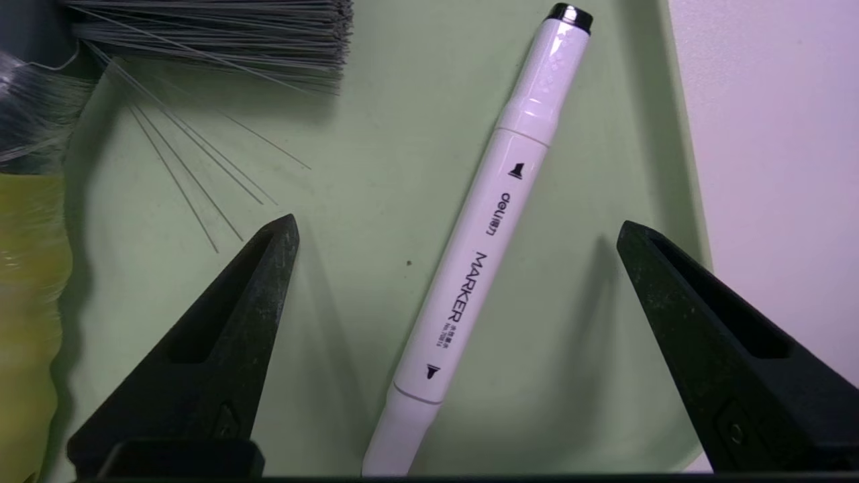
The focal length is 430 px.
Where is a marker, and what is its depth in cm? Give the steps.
Location: (483, 249)
Opposite edges: (451, 233), (503, 255)
Apparent span = √((503 - 451)² + (255 - 233)²) = 56 px
Physical span ≈ 1.6 cm
Distance = focal length × physical span / apparent span = 430 × 1.6 / 56 = 12.3 cm
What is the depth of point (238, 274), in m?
0.095
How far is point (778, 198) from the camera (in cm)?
13.6
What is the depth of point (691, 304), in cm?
8.8
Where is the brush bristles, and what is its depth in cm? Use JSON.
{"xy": [215, 33], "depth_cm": 9.8}
